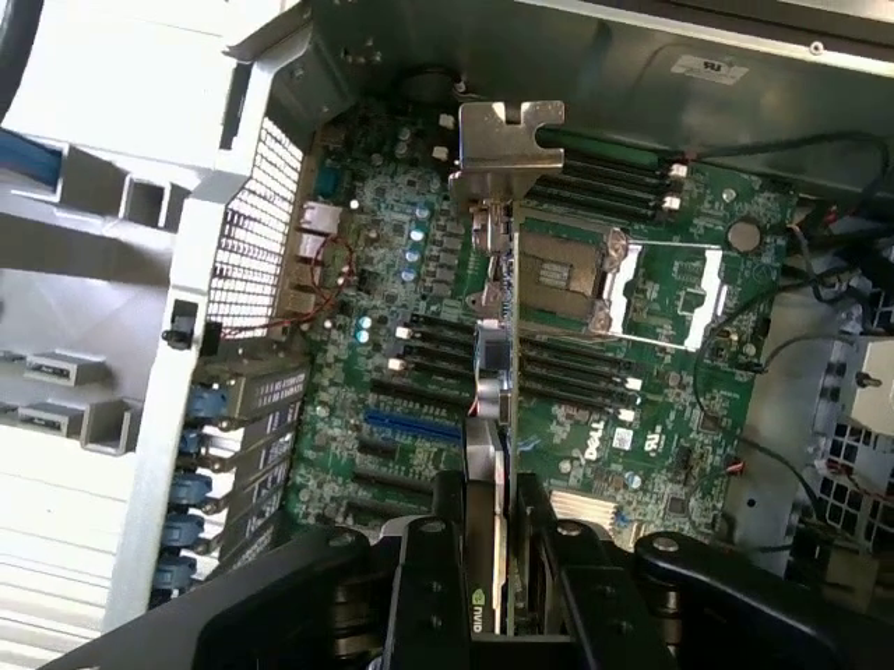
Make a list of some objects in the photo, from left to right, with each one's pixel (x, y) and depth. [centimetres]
blue expansion slot: [172, 572]; 24.7 cm
blue expansion slot: [178, 529]; 24.6 cm
blue expansion slot: [187, 489]; 24.6 cm
blue expansion slot: [190, 438]; 24.8 cm
blue expansion slot: [203, 402]; 24.4 cm
blue expansion slot: [402, 423]; 35.7 cm
black cable: [454, 76]; 31.2 cm
green motherboard: [636, 426]; 35.6 cm
black cable: [795, 231]; 32.1 cm
black cable: [868, 193]; 28.0 cm

